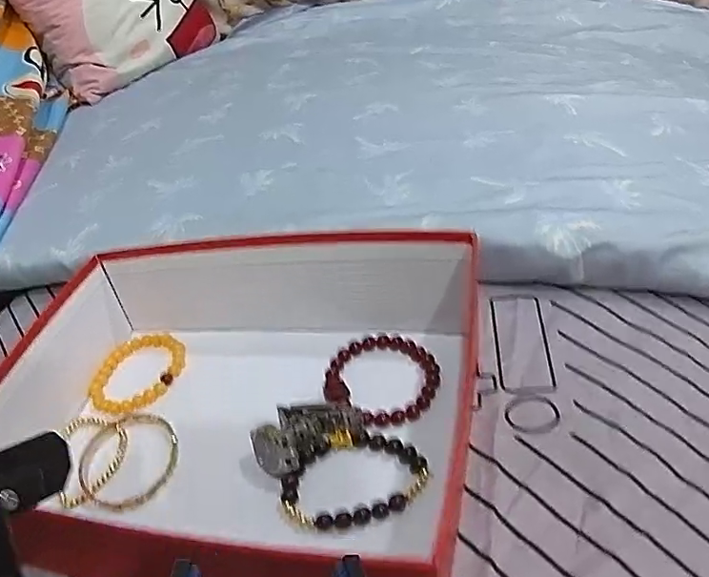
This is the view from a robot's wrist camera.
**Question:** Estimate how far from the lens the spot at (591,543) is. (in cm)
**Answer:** about 21.0 centimetres

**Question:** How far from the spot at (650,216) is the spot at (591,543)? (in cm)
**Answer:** about 22.0 centimetres

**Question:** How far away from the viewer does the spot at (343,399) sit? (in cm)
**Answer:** about 28.8 centimetres

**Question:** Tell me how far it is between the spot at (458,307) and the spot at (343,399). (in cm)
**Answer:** about 8.1 centimetres

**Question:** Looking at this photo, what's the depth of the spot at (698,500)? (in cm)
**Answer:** about 21.7 centimetres

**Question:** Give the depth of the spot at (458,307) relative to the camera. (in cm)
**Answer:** about 31.6 centimetres

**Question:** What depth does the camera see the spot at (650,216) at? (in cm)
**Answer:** about 34.4 centimetres

